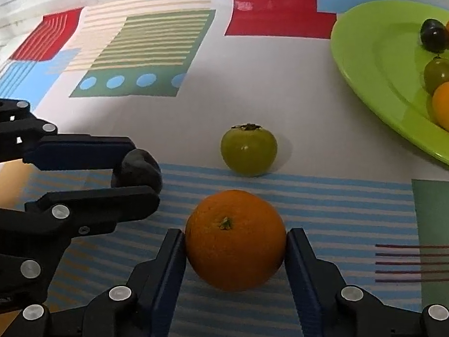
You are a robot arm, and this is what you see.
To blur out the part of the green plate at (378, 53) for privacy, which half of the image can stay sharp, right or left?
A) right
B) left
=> B
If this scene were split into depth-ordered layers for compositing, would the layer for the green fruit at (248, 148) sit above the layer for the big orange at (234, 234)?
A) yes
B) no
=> B
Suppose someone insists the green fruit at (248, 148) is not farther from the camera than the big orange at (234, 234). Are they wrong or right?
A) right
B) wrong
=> B
